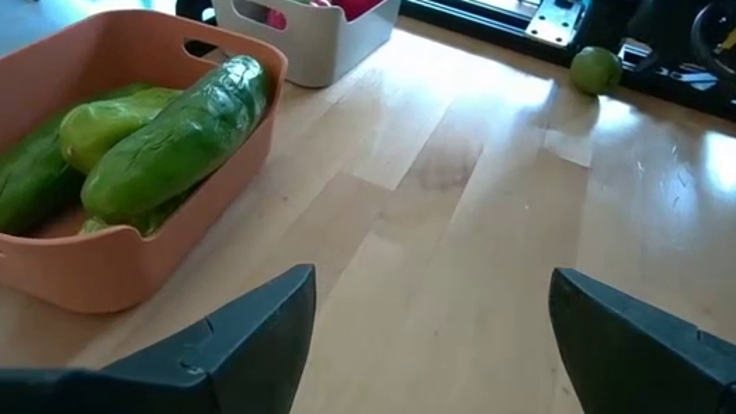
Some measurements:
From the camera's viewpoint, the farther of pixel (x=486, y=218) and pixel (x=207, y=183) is pixel (x=486, y=218).
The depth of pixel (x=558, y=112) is 0.460 m.
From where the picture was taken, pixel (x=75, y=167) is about 0.264 m away.
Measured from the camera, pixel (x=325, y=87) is 0.441 m away.
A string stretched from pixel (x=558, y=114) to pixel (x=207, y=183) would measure 0.356 m.
